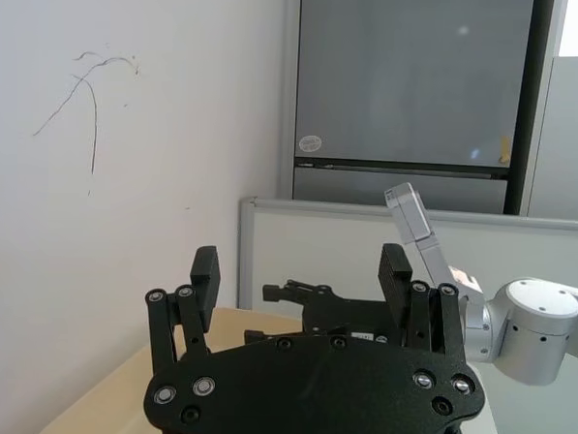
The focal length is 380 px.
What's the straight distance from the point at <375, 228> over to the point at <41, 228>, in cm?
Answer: About 66.2 centimetres
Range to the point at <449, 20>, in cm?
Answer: About 114.6 centimetres
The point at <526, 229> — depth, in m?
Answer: About 0.796 metres
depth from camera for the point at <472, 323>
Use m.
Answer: About 0.362 metres
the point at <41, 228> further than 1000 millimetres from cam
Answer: No
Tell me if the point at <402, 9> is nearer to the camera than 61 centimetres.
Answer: No
